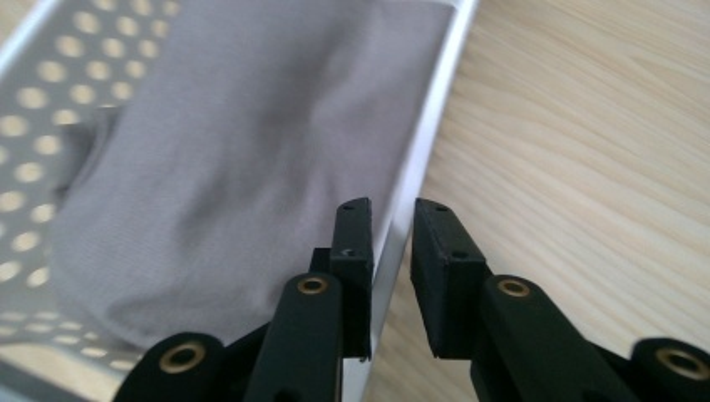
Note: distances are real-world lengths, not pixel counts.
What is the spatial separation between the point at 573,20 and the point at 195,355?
26.0cm

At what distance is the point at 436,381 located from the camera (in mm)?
168

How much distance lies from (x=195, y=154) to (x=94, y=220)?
6.0 centimetres

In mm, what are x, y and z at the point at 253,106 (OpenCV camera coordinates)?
(-56, -53, 203)

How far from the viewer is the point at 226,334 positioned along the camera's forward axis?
0.175 metres

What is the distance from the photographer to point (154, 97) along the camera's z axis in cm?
20.5

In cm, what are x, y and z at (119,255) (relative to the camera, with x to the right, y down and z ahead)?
(-11.6, 2.7, 17.9)

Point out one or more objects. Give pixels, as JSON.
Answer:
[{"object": "white basket", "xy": [419, 158]}]

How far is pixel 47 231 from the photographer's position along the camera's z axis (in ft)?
0.609

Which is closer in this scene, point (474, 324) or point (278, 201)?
point (474, 324)

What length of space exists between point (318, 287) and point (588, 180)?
172 mm

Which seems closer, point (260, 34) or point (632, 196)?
point (632, 196)

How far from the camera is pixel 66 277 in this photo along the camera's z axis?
17.6 cm

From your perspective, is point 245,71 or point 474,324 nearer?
point 474,324

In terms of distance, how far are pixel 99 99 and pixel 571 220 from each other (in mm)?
261

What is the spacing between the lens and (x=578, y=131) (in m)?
0.194

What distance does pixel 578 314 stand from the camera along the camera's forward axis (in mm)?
169

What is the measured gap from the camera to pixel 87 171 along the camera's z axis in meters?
0.194
